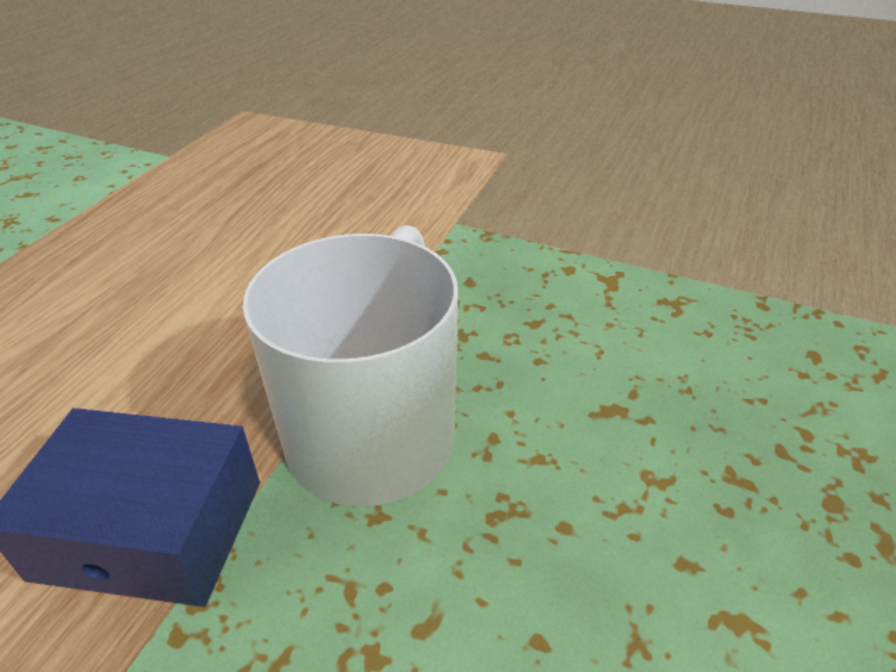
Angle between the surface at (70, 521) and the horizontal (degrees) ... 0
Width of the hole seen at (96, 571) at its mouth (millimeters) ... 9
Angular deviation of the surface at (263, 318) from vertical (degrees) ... 1
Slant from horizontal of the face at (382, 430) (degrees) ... 89
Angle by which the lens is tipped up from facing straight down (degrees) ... 50
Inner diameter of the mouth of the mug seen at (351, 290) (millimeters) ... 68
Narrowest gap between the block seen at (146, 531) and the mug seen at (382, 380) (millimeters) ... 11
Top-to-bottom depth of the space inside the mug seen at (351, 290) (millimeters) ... 67
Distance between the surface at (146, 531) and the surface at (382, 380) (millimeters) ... 84
